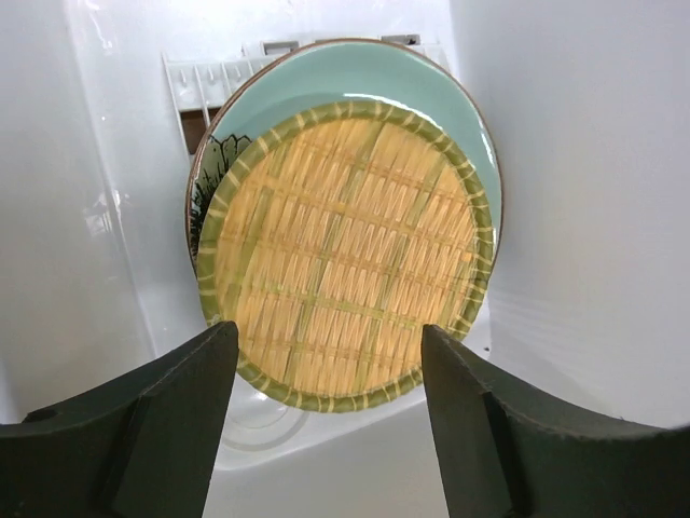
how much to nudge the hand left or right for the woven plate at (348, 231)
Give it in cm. 0.7cm right
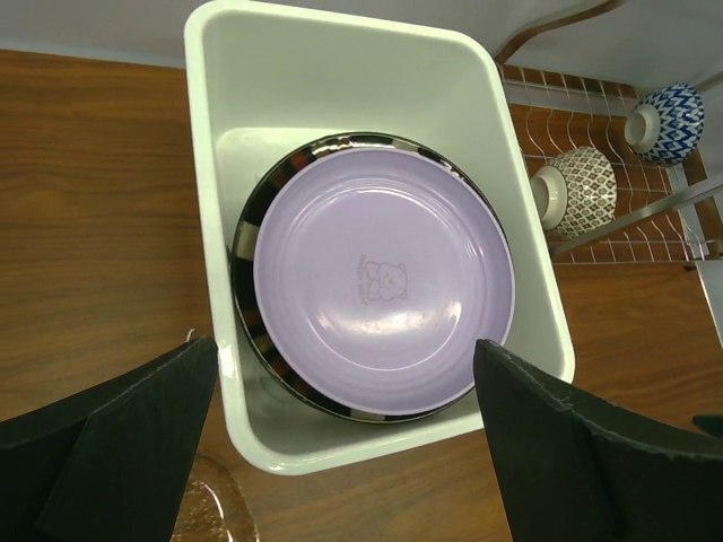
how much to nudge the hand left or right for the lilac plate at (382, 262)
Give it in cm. 2.0cm right
